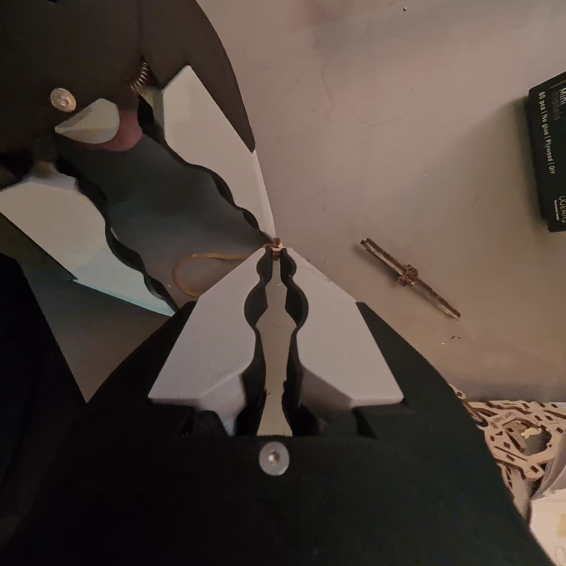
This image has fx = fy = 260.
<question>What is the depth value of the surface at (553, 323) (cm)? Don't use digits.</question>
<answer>twenty centimetres</answer>
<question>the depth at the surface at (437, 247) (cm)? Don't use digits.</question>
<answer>nineteen centimetres</answer>
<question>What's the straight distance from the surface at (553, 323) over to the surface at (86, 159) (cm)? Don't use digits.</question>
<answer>thirty-five centimetres</answer>
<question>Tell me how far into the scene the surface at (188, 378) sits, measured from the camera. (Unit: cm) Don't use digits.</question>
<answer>seven centimetres</answer>
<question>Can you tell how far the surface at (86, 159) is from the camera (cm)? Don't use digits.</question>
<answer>sixteen centimetres</answer>
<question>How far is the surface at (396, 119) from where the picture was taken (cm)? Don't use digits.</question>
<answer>seventeen centimetres</answer>
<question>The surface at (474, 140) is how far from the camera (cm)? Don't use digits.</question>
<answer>eighteen centimetres</answer>
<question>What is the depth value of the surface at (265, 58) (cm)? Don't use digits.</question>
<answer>sixteen centimetres</answer>
